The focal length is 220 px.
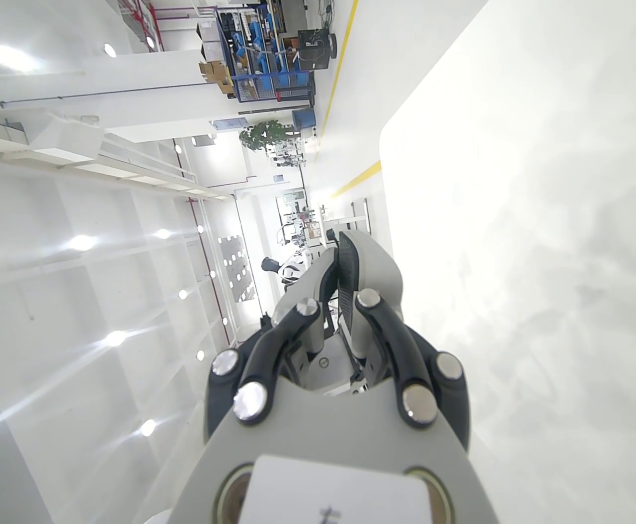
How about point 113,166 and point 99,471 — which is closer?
point 99,471

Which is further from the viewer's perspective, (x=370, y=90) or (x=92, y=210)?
(x=92, y=210)

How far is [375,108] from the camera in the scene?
2044mm

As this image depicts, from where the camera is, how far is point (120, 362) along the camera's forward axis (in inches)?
208.48

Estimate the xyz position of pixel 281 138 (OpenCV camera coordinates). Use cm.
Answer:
(-142.7, -277.2, 571.4)

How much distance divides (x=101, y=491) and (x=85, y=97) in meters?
7.746

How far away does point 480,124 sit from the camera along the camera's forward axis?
26.2 cm

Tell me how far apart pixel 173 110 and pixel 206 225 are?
14.835 feet

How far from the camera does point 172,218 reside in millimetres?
7693

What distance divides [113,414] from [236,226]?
19.127 feet

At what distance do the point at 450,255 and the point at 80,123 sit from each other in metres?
6.967

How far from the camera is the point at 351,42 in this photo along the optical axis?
2311 millimetres

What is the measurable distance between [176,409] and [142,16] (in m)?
12.615

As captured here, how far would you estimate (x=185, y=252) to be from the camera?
25.955 feet

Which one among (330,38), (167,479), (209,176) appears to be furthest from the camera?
(209,176)

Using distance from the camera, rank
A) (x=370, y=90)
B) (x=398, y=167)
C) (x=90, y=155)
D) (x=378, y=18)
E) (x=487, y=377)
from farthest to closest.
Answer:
(x=90, y=155)
(x=370, y=90)
(x=378, y=18)
(x=398, y=167)
(x=487, y=377)

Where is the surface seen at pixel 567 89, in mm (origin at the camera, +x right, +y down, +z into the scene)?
(185, -125, 178)

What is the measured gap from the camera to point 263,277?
8654 mm

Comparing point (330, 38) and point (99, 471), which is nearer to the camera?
point (330, 38)

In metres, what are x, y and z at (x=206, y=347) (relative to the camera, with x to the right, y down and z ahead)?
(-4.613, 3.639, 7.833)

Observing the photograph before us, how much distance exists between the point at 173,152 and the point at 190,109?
436.1 cm

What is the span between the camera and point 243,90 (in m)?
4.429

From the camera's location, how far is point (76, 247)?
5202mm
